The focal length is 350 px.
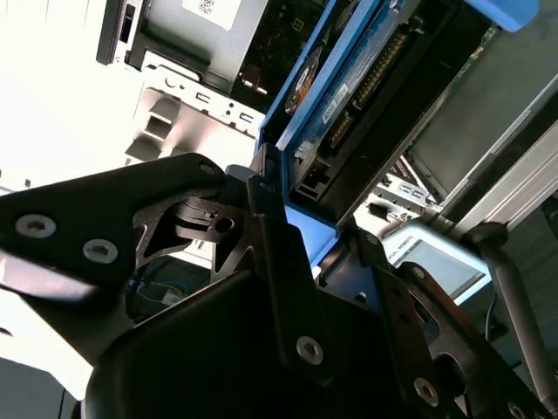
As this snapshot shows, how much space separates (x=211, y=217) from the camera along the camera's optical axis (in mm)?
108

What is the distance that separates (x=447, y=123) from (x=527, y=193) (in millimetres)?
247

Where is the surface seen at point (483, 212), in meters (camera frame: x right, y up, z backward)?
(0.337, -0.008, -0.561)

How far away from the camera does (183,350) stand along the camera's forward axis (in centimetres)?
6.2

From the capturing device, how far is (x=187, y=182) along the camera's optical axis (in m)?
0.097

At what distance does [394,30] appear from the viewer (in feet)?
0.365

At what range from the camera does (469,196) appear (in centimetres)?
33.4

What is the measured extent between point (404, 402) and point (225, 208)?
69 millimetres

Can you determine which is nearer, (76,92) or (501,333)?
(76,92)

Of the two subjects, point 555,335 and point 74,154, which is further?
point 555,335

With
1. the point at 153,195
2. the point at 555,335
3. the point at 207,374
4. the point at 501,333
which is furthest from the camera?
the point at 555,335

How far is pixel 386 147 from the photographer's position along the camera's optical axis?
12.4 centimetres

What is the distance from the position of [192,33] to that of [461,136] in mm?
289

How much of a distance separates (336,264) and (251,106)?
7.59 inches

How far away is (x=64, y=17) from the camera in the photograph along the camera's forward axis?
391 millimetres

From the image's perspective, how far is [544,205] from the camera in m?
0.741

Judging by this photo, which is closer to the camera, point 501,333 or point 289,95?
point 289,95

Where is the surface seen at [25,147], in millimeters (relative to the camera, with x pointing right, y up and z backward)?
(-356, 85, -483)

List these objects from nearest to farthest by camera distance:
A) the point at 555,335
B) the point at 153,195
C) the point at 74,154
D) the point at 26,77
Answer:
the point at 153,195
the point at 26,77
the point at 74,154
the point at 555,335

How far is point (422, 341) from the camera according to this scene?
8.7cm

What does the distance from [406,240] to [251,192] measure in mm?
486

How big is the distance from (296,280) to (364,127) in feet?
0.222

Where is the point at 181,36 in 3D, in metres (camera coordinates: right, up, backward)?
(-0.073, 0.131, -0.262)
